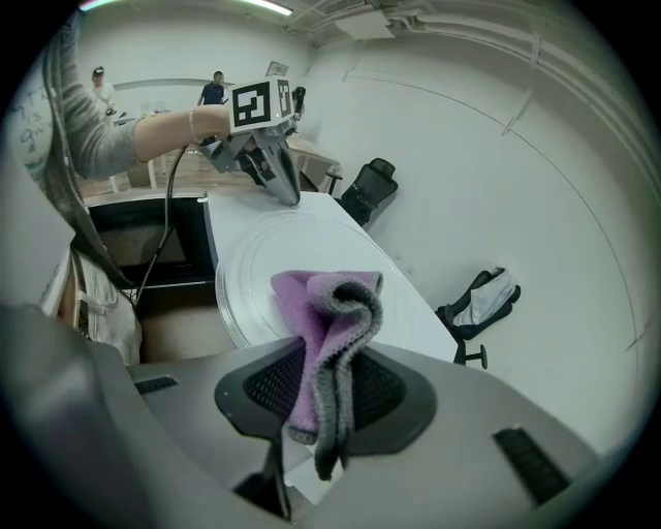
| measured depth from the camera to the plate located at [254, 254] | 17.0 cm |
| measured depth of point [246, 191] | 24.2 cm |
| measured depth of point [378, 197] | 168.9 cm |
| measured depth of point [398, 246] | 180.7 cm |
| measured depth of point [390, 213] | 180.4 cm |
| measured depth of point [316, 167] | 272.9 cm |
